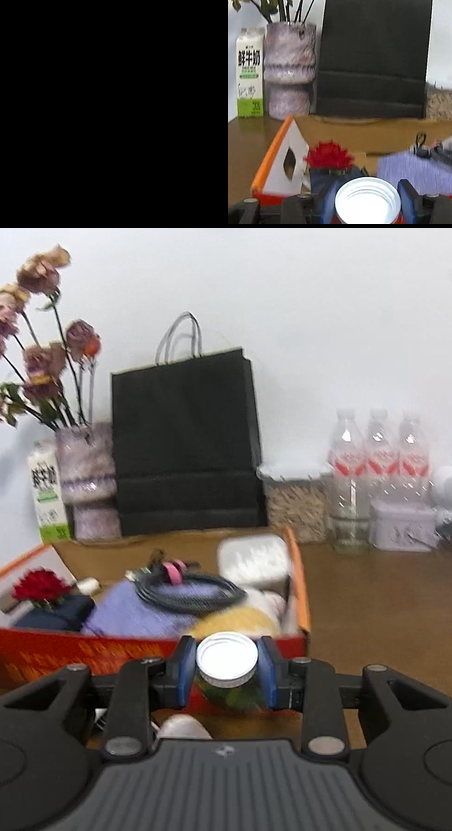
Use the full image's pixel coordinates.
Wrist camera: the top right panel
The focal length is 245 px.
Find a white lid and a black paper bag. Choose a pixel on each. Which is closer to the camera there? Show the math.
White lid: at (368, 205), depth ≈ 13.0 cm
Black paper bag: at (376, 56), depth ≈ 55.5 cm
Comparison: 13.0 < 55.5
Closer to the camera: white lid
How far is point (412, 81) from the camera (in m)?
0.569
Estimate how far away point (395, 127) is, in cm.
42.9
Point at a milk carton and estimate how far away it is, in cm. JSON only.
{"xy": [250, 73], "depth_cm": 56.2}
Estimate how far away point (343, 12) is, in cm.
52.5
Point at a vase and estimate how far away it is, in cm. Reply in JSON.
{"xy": [290, 69], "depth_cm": 54.0}
